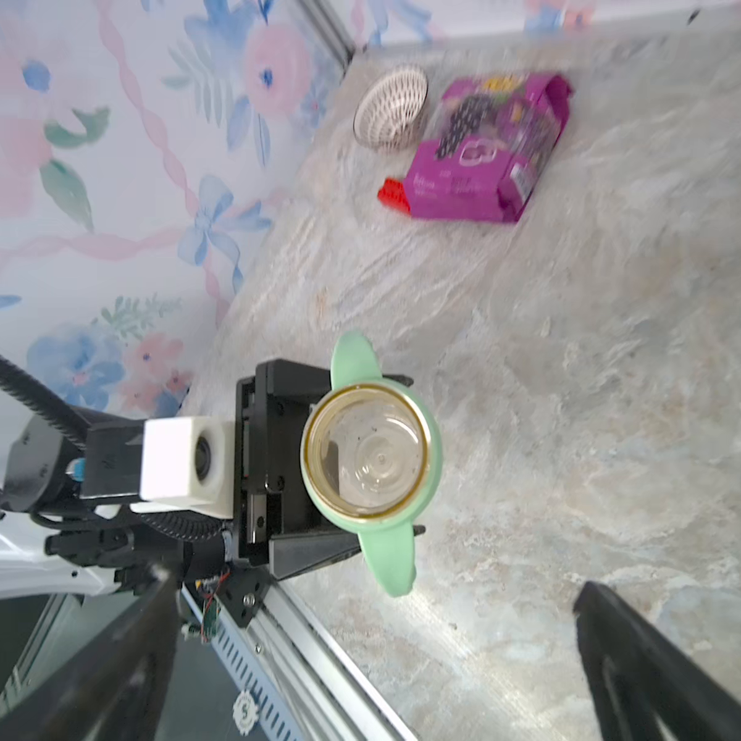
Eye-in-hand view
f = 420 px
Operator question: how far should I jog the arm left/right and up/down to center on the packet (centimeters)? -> right by 10.2; up by 9.0
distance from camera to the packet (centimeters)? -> 43.6
